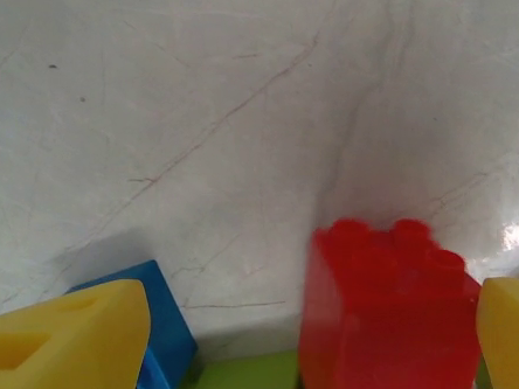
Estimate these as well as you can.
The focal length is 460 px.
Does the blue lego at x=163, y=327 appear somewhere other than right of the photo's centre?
yes

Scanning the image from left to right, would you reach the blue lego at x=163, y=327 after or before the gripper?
before

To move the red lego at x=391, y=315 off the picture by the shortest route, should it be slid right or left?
right

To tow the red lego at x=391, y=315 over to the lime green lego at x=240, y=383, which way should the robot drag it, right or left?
left

